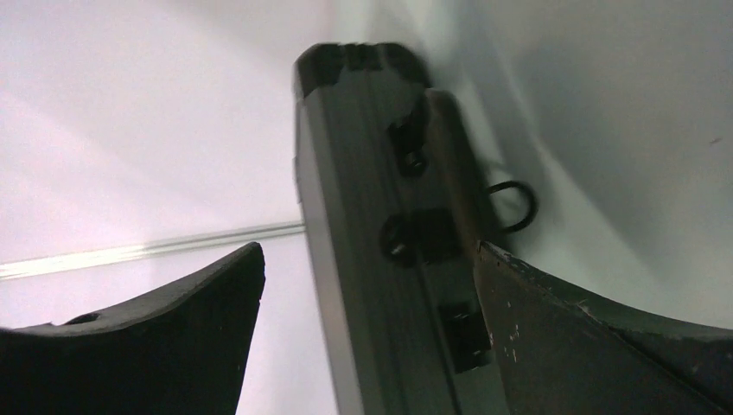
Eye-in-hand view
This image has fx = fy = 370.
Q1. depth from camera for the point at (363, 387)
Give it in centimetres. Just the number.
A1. 19.3

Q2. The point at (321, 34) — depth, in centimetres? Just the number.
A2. 61.4

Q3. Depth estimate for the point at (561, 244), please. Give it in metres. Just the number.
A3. 0.176

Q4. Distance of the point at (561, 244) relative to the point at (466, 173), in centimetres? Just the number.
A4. 5.7

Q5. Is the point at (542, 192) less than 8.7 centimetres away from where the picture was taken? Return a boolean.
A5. false

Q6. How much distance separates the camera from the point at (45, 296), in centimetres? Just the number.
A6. 84.6

